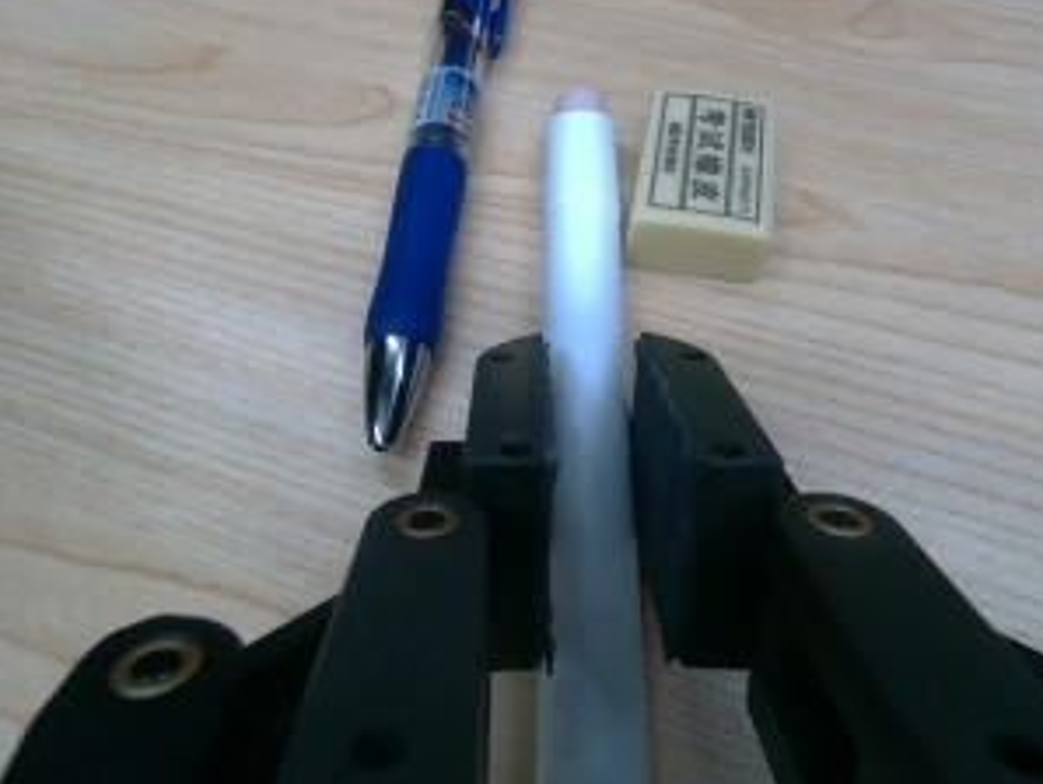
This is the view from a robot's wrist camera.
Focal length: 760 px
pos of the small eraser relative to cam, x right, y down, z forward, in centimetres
(3.0, -2.9, 12.3)
